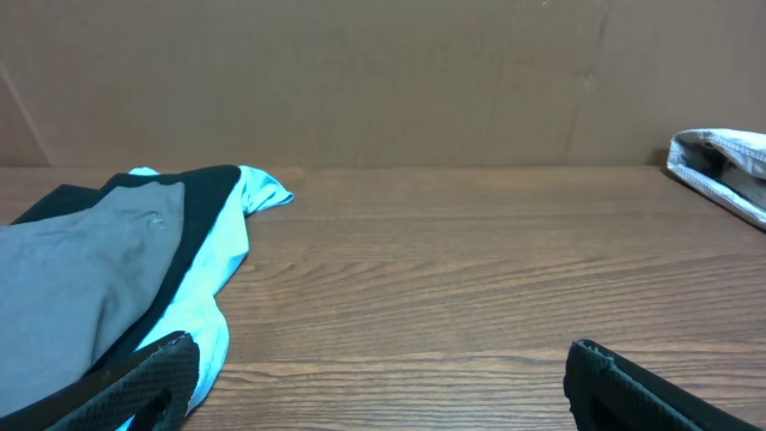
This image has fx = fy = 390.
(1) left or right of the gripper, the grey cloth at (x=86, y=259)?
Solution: Looks like left.
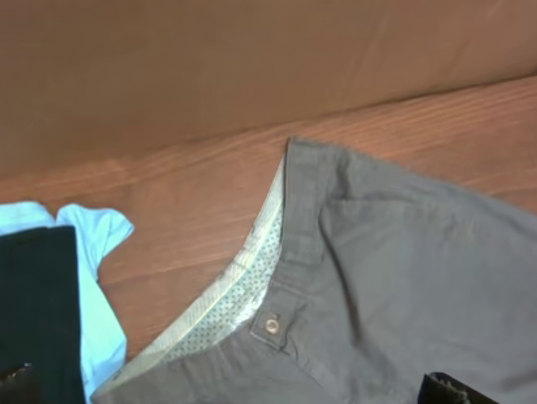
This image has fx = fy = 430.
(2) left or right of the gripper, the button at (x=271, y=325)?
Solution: Looks like right.
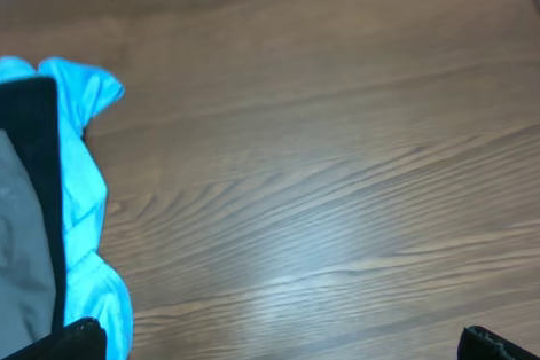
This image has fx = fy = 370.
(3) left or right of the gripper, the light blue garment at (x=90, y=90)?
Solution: Looks like left.
